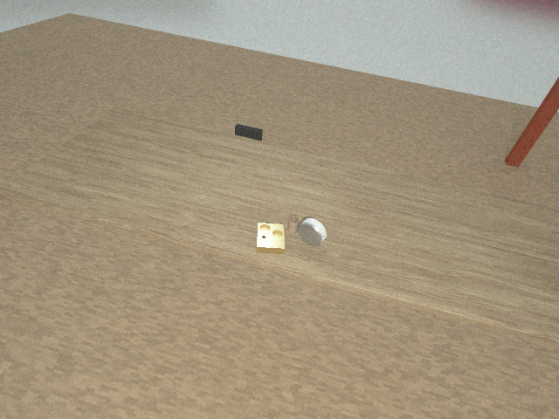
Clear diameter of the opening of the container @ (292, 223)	0.030 metres
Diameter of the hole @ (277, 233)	0.031 metres
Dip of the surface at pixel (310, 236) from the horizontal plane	90 deg
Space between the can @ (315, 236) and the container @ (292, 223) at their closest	0.015 metres
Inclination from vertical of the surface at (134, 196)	90 deg
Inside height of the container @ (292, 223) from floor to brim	0.039 metres
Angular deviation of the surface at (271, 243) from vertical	88 deg
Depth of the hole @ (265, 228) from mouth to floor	0.011 metres
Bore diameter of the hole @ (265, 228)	0.033 metres
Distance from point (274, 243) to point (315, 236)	0.123 metres
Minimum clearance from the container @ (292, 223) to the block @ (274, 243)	0.017 metres
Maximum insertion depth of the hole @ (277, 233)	0.011 metres
